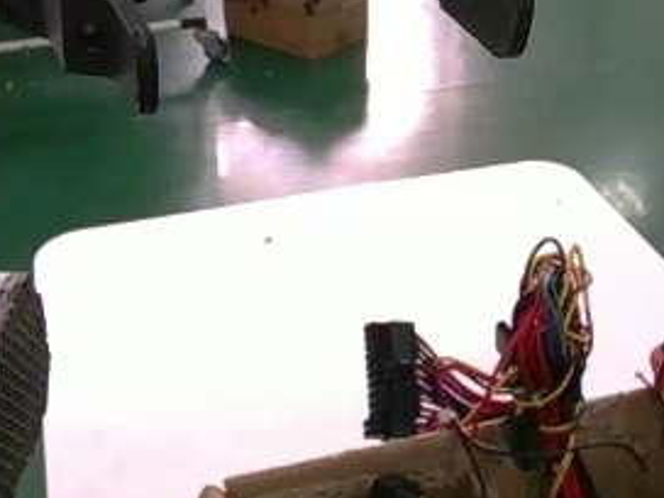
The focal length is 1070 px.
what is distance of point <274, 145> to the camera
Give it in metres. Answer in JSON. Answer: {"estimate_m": 2.715}
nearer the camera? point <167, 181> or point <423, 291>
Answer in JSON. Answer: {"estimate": "point <423, 291>"}
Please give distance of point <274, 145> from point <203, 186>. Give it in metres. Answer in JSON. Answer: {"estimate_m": 0.257}
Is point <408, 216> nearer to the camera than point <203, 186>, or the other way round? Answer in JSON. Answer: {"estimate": "point <408, 216>"}
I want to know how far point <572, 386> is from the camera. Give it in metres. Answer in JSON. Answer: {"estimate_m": 0.426}
